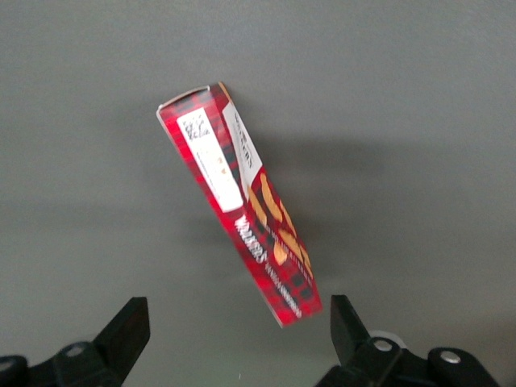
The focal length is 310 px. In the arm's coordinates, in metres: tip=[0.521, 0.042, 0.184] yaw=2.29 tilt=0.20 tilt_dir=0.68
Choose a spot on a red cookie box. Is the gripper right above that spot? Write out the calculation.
Red cookie box: at (242, 214)
Going straight down, the gripper lands at: (244, 229)
Error right in the picture ≈ -0.001 m
Error up in the picture ≈ 0.013 m
Picture right, in the arm's axes = (cos(yaw), sin(yaw)) = (cos(2.29), sin(2.29)) = (-0.659, 0.752)
Picture up, in the arm's axes = (-sin(yaw), cos(yaw)) = (-0.752, -0.659)
Move = error right × picture right + error up × picture up = -0.001 × (-0.659, 0.752) + 0.013 × (-0.752, -0.659) = (-0.009, -0.009) m
Goal = tip + move = (0.521, 0.042) + (-0.009, -0.009) = (0.512, 0.033) m
Length of the move = √((-0.009)² + (-0.009)²) = 0.013 m
Lined up (within 0.02 m)? 0.013 < 0.02, so yes
